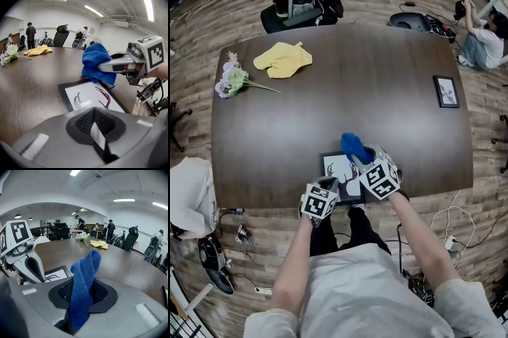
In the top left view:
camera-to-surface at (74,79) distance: 176 millimetres
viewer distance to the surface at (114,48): 2309 millimetres
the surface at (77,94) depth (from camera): 128 millimetres
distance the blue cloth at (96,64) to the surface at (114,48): 3620 millimetres
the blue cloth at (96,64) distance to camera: 129 millimetres
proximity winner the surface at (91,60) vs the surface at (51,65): the surface at (91,60)
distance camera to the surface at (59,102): 110 millimetres
